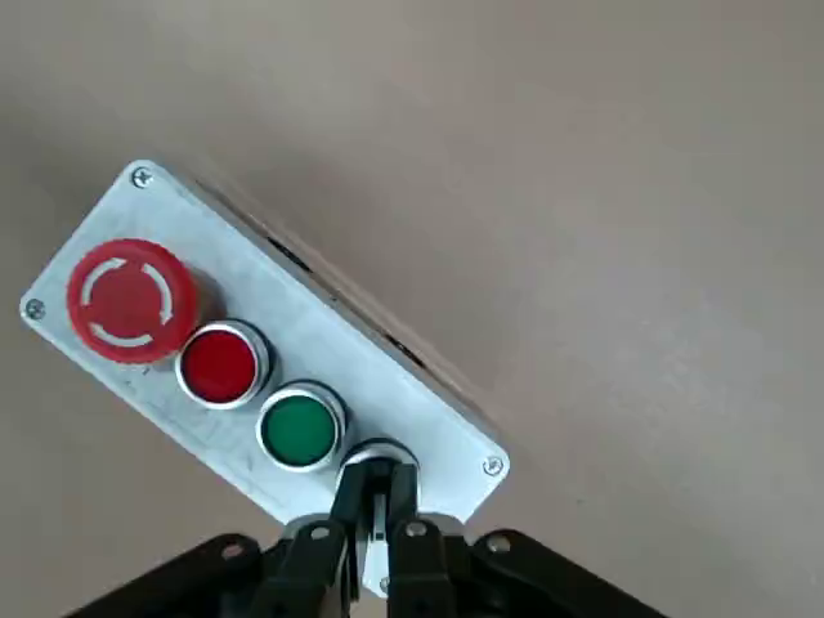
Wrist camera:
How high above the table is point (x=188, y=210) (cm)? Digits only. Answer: 7.0
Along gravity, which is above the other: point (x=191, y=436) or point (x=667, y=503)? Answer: point (x=191, y=436)
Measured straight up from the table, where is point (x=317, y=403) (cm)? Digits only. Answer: 8.0
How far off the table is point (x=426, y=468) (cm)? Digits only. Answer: 6.7
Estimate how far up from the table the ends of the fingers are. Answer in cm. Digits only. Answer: 8.8
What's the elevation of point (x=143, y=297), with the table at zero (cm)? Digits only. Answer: 8.8
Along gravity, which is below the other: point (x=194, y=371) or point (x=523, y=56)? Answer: point (x=523, y=56)
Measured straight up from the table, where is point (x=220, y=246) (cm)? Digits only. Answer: 7.0
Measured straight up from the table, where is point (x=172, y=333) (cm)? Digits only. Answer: 8.7
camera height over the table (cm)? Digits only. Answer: 23.6
